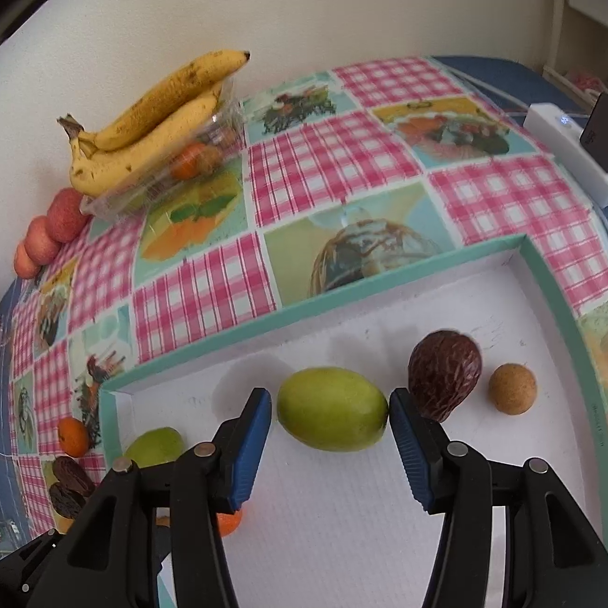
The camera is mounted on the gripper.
If a sheet slid horizontally across the camera's lens and covered the dark wrinkled fruit at 445,368 before the green fruit at 330,408, which side did it come in from, right or left?

right

If a person has spotted the green fruit at 330,408, is looking leftward in the picture the right advice for finding the dark wrinkled fruit at 445,368?

no

